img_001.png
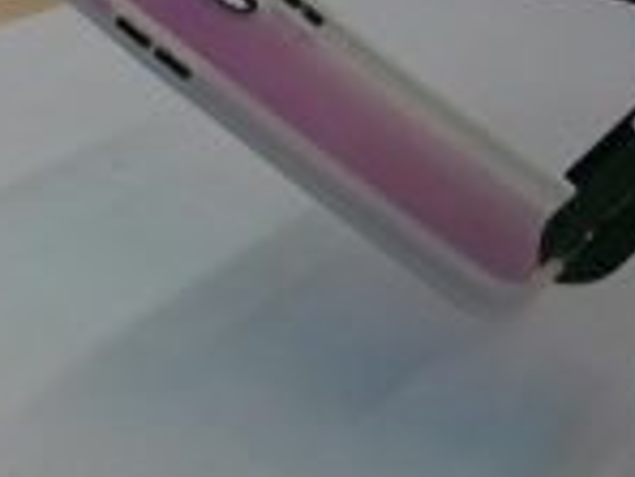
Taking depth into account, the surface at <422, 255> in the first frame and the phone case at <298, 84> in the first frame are 0.06 m apart.
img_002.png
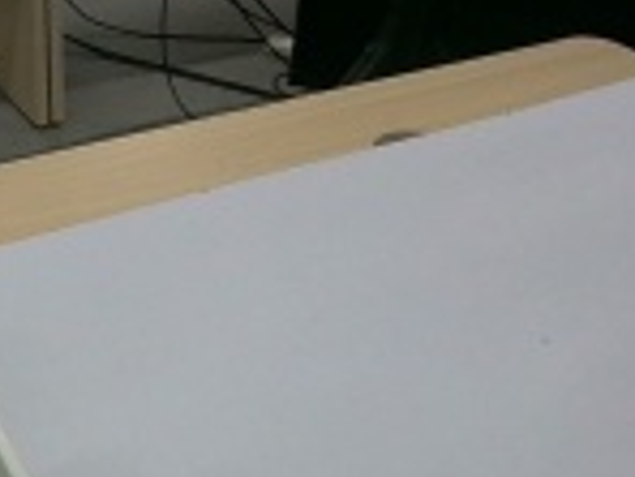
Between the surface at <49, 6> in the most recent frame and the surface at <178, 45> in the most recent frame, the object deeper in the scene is the surface at <178, 45> in the most recent frame.
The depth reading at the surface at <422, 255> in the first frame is 0.23 m.
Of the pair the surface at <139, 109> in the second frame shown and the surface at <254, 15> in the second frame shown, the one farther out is the surface at <254, 15> in the second frame shown.
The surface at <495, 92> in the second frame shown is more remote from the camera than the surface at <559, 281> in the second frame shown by 0.21 m.
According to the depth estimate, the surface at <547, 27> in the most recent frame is 1.44 m from the camera.
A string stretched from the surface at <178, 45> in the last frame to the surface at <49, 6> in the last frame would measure 0.48 m.
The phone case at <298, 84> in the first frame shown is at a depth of 0.25 m.
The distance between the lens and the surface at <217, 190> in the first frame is 0.38 m.
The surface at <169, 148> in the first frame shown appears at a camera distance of 0.40 m.
